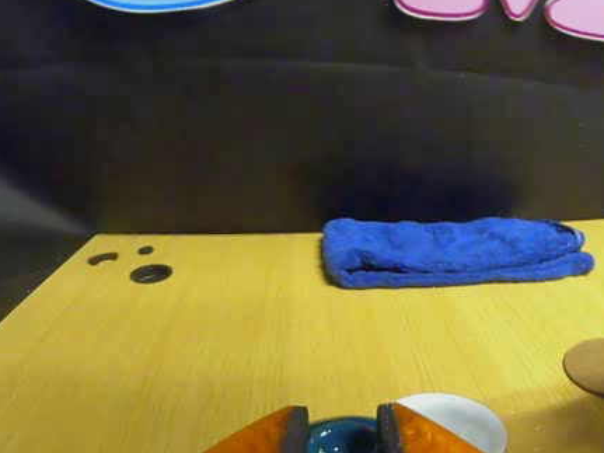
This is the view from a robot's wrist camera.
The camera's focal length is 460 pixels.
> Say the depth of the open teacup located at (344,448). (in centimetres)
~12.4 centimetres
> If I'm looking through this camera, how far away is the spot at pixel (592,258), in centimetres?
~48.2 centimetres
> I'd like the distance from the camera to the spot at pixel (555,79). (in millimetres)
~501 millimetres
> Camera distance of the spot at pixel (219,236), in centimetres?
~66.0 centimetres
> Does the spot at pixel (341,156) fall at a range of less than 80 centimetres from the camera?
yes
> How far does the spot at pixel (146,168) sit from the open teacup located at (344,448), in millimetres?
~527 millimetres
